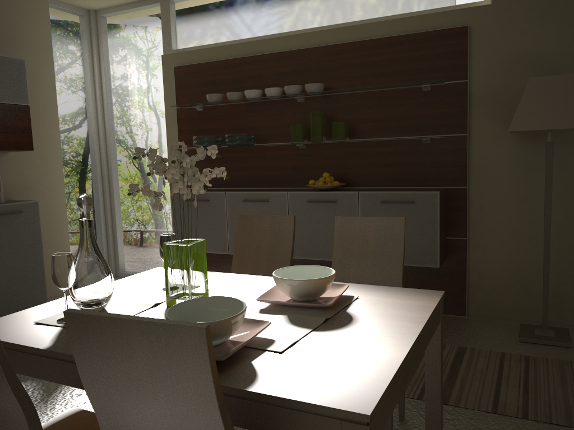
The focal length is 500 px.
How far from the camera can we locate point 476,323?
382 cm

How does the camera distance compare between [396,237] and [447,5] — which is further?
[447,5]

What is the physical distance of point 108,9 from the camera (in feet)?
17.7

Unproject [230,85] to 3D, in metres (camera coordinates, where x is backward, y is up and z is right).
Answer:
(-4.67, 1.22, -0.53)

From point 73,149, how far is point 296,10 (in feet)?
9.06

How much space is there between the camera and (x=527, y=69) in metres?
3.62

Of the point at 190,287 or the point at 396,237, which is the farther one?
the point at 396,237

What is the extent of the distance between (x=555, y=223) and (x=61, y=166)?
14.8 feet

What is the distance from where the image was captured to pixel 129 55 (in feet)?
17.6

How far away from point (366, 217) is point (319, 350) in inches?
46.7

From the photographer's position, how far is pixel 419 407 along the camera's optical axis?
2594 mm

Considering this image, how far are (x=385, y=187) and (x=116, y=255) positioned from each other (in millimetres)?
3306

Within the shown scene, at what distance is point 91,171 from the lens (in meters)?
5.54

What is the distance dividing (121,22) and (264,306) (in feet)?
15.2

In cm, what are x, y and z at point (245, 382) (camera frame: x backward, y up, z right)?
(-120, -40, -10)

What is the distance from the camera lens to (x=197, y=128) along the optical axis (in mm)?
4895

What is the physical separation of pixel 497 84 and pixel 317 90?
4.52 feet

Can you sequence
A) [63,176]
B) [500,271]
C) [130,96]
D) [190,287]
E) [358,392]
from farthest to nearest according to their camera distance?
[130,96] → [63,176] → [500,271] → [190,287] → [358,392]

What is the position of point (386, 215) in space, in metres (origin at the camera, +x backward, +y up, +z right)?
(-3.82, 0.00, 0.76)

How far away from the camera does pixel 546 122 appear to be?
10.3 ft

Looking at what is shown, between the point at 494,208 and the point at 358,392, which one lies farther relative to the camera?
the point at 494,208

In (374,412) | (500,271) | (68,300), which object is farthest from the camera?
(500,271)

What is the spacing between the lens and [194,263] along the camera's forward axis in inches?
68.4
